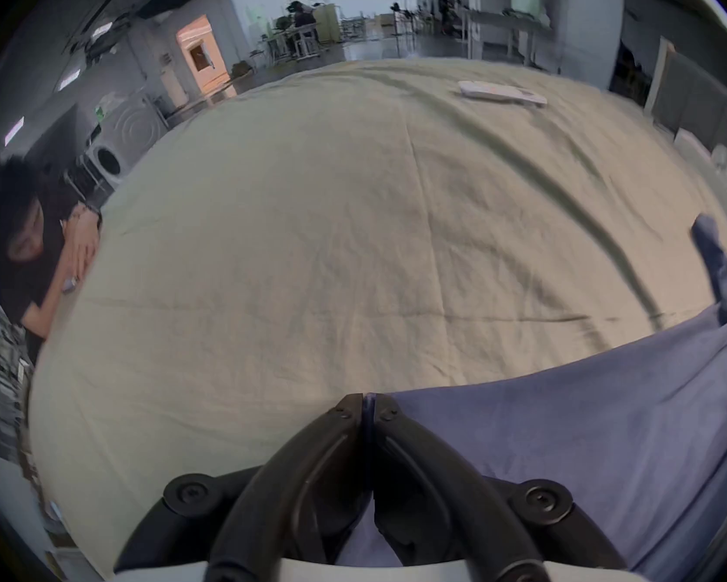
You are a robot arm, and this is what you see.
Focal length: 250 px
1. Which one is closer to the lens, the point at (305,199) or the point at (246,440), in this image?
the point at (246,440)
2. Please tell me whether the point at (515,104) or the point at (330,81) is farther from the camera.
the point at (330,81)
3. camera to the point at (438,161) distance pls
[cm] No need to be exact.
19 cm
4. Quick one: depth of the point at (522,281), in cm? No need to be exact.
13 cm
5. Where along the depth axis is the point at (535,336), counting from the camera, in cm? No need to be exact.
11 cm
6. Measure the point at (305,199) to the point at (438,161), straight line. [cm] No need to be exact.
12 cm
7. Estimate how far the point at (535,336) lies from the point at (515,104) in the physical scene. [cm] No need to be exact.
36 cm
